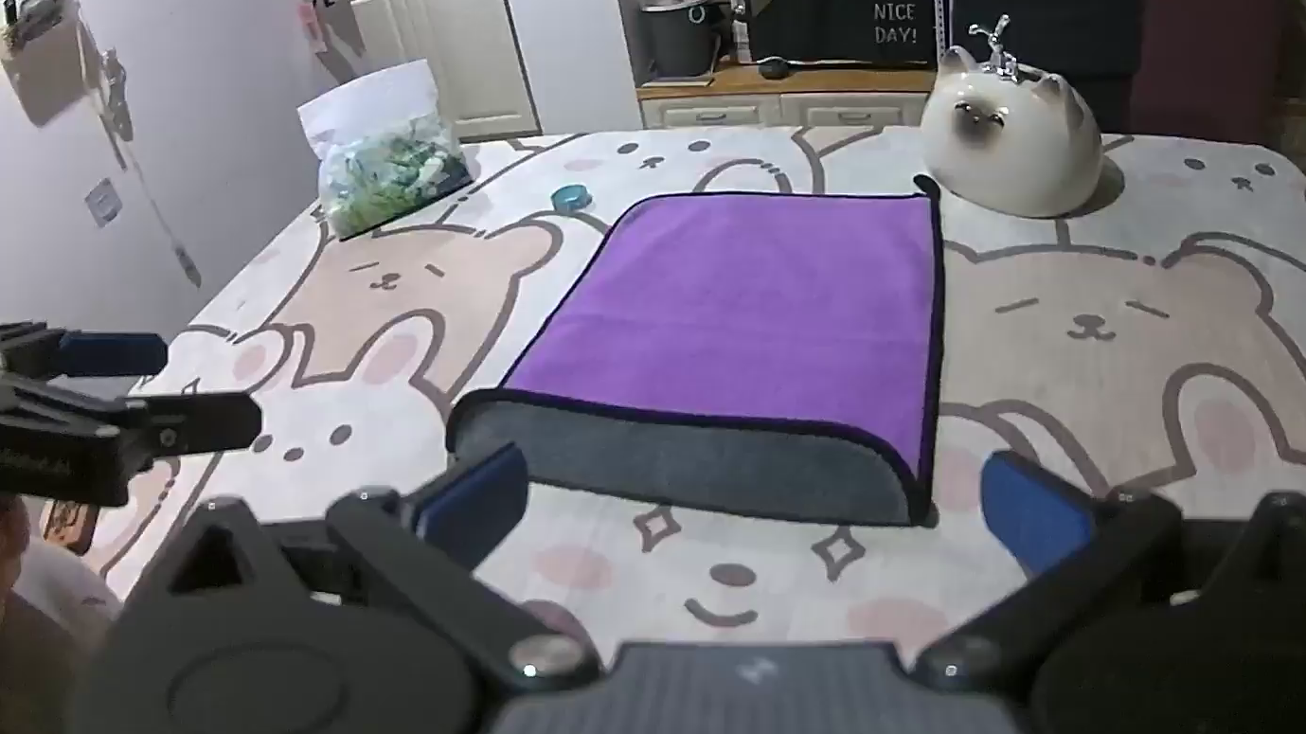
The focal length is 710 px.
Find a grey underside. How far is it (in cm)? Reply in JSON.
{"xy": [775, 474], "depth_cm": 37.2}
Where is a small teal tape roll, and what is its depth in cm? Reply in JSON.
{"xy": [575, 197], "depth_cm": 69.4}
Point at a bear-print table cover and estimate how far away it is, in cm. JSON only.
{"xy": [1195, 337], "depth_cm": 43.3}
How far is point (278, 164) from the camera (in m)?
1.041
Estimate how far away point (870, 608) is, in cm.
32.3
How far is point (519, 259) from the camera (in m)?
0.624
